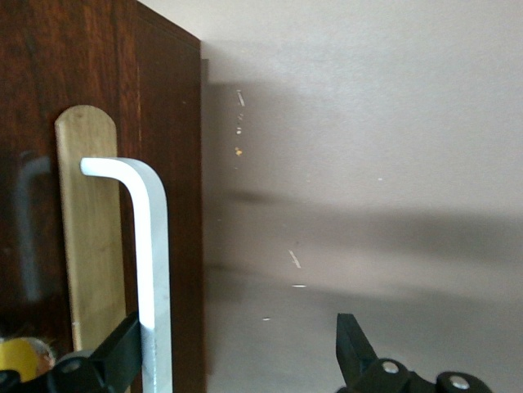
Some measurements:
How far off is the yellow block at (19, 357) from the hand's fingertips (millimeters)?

95 mm

